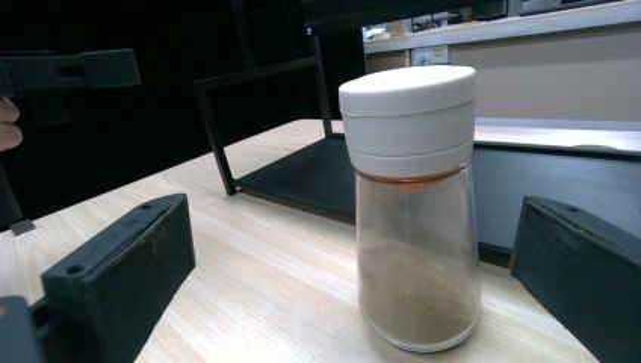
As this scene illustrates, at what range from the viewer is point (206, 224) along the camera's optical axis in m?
0.340

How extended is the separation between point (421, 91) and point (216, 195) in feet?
1.101

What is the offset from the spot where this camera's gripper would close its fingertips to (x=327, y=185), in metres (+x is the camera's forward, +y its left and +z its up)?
(0.239, 0.001, 0.003)

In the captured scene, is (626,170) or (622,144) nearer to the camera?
(626,170)

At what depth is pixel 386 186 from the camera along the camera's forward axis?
14.1 cm

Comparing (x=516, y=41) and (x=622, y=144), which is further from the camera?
(x=516, y=41)

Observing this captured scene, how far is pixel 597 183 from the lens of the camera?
27.5 centimetres

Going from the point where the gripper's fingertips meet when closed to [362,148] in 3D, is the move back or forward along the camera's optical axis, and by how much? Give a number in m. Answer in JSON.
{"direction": "forward", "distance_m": 0.024}

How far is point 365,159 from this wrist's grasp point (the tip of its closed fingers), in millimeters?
32

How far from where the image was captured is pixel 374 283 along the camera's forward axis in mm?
167

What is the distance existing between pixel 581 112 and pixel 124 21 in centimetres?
176.3

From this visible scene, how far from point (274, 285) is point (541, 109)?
1558 mm

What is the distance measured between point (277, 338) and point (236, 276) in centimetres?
7.4

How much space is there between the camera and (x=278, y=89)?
171.8 cm

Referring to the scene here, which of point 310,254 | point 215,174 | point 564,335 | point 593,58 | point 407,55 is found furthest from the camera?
point 407,55

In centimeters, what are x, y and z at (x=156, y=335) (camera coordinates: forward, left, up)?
(20.7, 10.4, -9.7)

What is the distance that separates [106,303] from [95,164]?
1337 millimetres

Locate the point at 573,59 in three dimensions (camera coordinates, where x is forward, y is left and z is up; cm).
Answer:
(125.3, -97.4, 46.8)

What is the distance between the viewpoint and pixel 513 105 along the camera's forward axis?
4.780ft

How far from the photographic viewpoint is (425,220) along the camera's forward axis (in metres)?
0.144

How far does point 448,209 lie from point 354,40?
1.407 meters

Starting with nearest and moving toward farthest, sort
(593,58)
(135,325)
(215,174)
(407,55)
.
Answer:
1. (135,325)
2. (215,174)
3. (593,58)
4. (407,55)

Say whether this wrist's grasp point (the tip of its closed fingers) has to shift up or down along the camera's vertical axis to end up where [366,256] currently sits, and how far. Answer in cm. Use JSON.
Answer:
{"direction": "down", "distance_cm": 3.1}

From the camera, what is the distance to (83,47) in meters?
1.077

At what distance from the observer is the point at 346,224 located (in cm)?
29.9

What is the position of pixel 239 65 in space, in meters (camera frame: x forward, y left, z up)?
(1.536, 0.377, 0.542)
